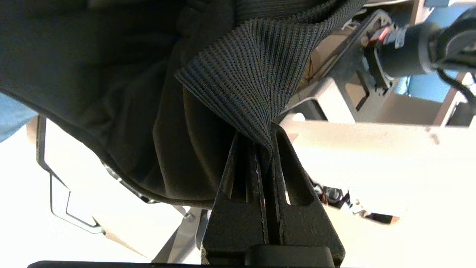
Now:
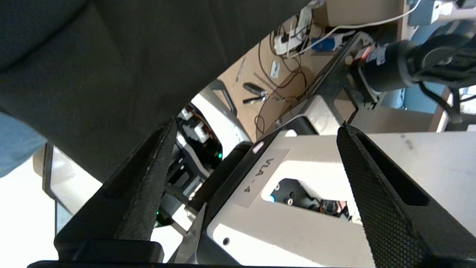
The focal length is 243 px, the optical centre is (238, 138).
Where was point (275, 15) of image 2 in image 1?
out of view
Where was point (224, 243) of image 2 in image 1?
hidden
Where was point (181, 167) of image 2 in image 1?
hidden
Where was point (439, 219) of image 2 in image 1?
on the gripper
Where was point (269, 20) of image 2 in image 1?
out of view
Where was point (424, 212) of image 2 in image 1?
on the gripper
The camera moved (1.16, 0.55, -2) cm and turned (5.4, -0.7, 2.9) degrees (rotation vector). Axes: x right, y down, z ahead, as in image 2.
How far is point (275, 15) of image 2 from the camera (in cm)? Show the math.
Same point in image 1: out of view, so can't triangulate
Depth by eye ≈ 31.5 cm
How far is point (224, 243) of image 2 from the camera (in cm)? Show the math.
Same point in image 1: hidden, so can't triangulate
Depth by eye ≈ 31.5 cm
